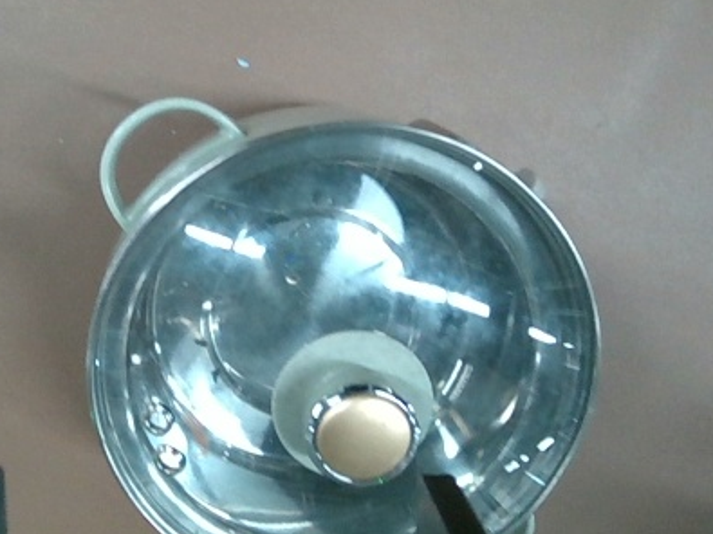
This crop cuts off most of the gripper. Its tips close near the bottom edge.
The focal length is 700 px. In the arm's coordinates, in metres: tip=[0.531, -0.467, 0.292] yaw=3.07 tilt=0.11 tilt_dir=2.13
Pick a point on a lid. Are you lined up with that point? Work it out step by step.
Lid: at (352, 311)
Going straight down, the gripper lands at: (210, 261)
Offset right in the picture ≈ 0.084 m
Offset up in the picture ≈ -0.023 m
Picture right, in the arm's axes = (cos(yaw), sin(yaw)) = (cos(3.07), sin(3.07)) = (-0.997, 0.072)
Picture up, in the arm's axes = (-sin(yaw), cos(yaw)) = (-0.072, -0.997)
Move = offset right * picture right + offset up * picture up = 0.084 * (-0.997, 0.072) + (-0.023) * (-0.072, -0.997) = (-0.082, 0.029) m
New position = tip + move = (0.531, -0.467) + (-0.082, 0.029) = (0.449, -0.438) m
Distance to move = sqrt((-0.082)^2 + 0.029^2) = 0.087 m
Lined up (within 0.02 m)? 0.087 >= 0.02, so no
